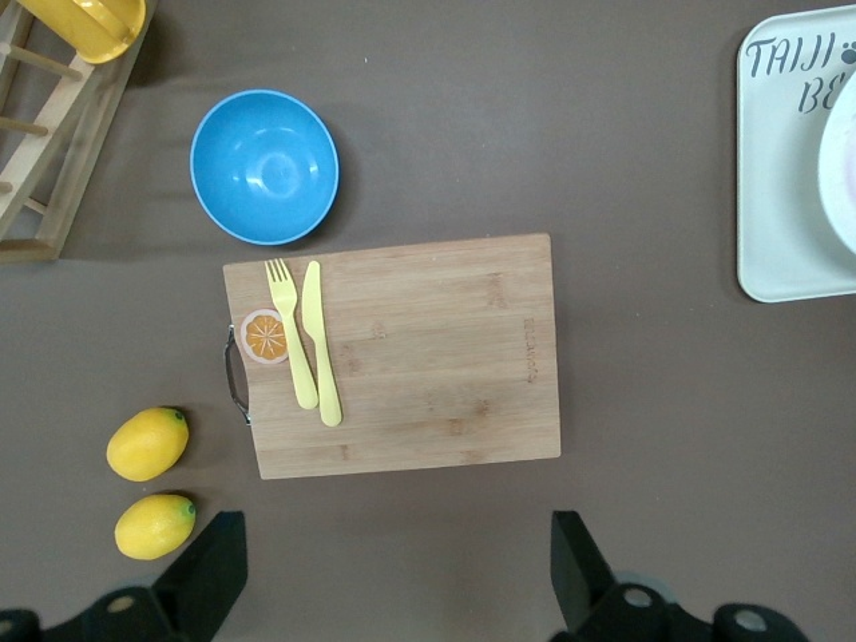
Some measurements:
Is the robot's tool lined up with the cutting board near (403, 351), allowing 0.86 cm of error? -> no
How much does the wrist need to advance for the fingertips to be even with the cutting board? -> 37.4 cm
